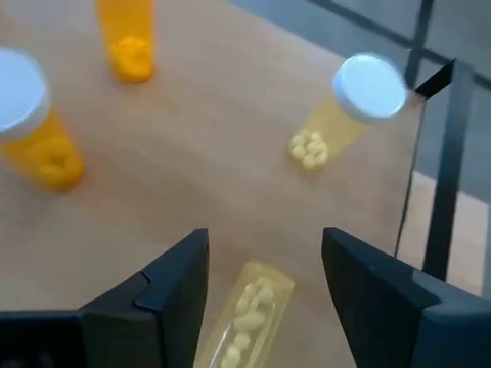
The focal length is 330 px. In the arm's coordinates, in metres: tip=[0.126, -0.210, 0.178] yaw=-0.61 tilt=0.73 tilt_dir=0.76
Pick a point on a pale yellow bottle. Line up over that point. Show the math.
Pale yellow bottle: at (249, 312)
Where the gripper would land: (244, 258)
Offset right in the picture ≈ 0.002 m
Offset up in the picture ≈ -0.023 m
Picture right, in the arm's axes = (cos(yaw), sin(yaw)) = (cos(-0.61), sin(-0.61)) = (0.820, -0.573)
Picture up, in the arm's axes = (-sin(yaw), cos(yaw)) = (0.573, 0.820)
Move = offset right · picture right + offset up · picture up = 0.002 · (0.820, -0.573) + (-0.023) · (0.573, 0.820) = (-0.012, -0.020) m
Goal = tip + move = (0.126, -0.210) + (-0.012, -0.020) = (0.114, -0.230) m
Distance to move = √((-0.012)² + (-0.020)²) = 0.023 m
Lined up before the move (within 0.02 m)? 0.023 ≥ 0.02, so no
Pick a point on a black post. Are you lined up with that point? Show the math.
Black post: at (448, 174)
Where the gripper would land: (244, 258)
Offset right in the picture ≈ 0.088 m
Offset up in the picture ≈ 0.036 m
Picture right, in the arm's axes = (cos(yaw), sin(yaw)) = (cos(-0.61), sin(-0.61)) = (0.820, -0.573)
Picture up, in the arm's axes = (-sin(yaw), cos(yaw)) = (0.573, 0.820)
Move = offset right · picture right + offset up · picture up = 0.088 · (0.820, -0.573) + 0.036 · (0.573, 0.820) = (0.093, -0.021) m
Goal = tip + move = (0.126, -0.210) + (0.093, -0.021) = (0.219, -0.231) m
Distance to move = √(0.093² + (-0.021)²) = 0.095 m
Lined up (within 0.02 m)? 0.095 ≥ 0.02, so no
